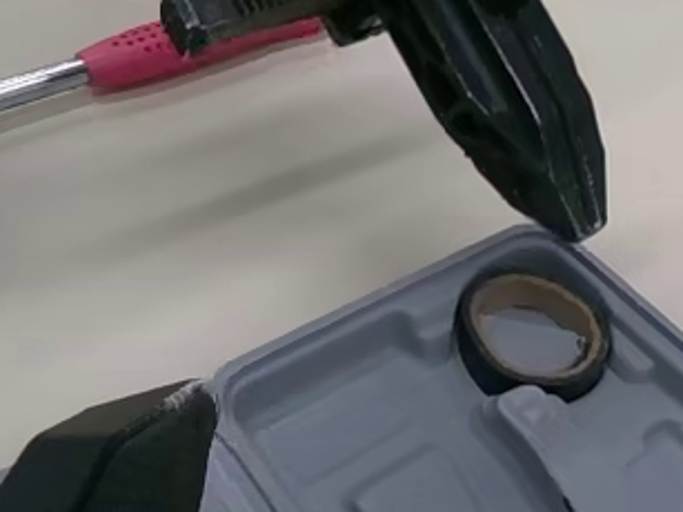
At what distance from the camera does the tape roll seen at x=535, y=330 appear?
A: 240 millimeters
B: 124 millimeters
A
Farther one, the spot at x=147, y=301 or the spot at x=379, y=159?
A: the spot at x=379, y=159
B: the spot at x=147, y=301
A
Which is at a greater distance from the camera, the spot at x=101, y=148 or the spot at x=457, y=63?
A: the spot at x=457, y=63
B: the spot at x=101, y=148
B
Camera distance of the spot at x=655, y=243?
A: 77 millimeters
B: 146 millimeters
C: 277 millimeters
C
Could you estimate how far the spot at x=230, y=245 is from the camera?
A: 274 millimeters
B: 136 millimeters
A
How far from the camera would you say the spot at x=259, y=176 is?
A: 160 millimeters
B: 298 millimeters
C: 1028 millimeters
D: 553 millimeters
B
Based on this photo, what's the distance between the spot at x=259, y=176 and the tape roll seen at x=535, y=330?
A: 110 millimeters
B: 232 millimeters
A
